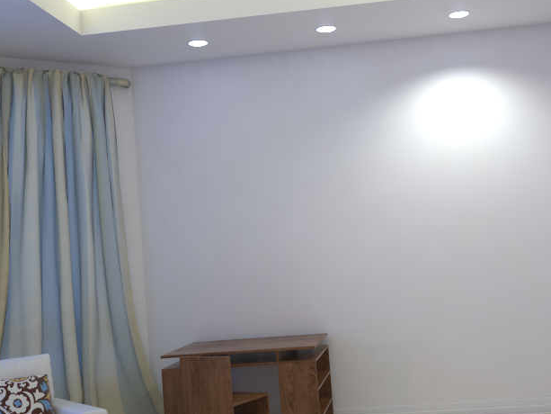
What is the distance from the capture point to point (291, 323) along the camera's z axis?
5282mm

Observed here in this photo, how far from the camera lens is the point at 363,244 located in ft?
17.2

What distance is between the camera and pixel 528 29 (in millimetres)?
5140

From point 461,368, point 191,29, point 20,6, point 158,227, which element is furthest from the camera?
point 158,227

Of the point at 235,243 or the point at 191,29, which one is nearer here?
the point at 191,29

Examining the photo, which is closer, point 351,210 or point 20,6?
point 20,6

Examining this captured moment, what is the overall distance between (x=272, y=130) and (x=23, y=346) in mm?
2080

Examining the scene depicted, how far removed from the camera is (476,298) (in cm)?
510

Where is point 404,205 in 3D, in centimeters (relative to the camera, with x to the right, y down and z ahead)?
(85, -1, 520)

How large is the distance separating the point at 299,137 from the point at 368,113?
0.49m

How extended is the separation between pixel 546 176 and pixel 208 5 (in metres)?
2.38

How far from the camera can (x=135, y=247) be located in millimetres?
5450

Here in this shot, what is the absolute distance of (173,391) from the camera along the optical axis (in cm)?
460

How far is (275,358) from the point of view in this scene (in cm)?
468

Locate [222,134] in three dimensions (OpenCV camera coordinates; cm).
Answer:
(-36, -49, 544)

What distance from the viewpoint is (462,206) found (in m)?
5.14

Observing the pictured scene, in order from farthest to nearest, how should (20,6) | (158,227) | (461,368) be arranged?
1. (158,227)
2. (461,368)
3. (20,6)

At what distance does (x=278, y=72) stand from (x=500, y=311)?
216 cm

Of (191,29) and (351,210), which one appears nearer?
(191,29)

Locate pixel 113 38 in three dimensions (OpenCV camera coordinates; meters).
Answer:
(-0.97, -1.01, 4.84)

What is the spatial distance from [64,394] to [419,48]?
10.4 ft

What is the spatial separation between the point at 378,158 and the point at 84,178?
6.26ft

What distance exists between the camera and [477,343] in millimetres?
5077
